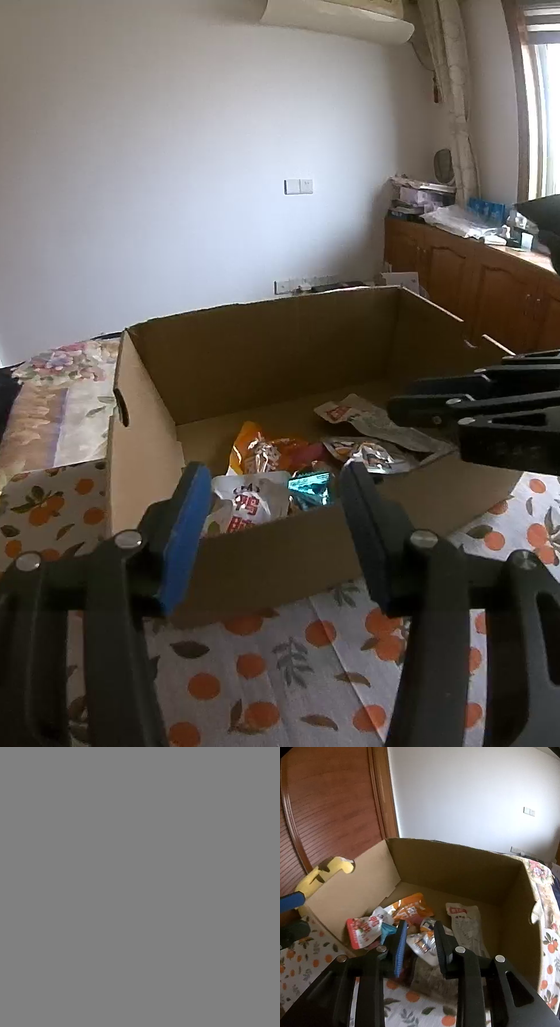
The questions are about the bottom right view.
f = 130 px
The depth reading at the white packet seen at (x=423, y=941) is 0.17 m.
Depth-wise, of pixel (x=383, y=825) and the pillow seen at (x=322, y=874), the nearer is the pillow seen at (x=322, y=874).
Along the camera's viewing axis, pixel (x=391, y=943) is 0.09 m out.
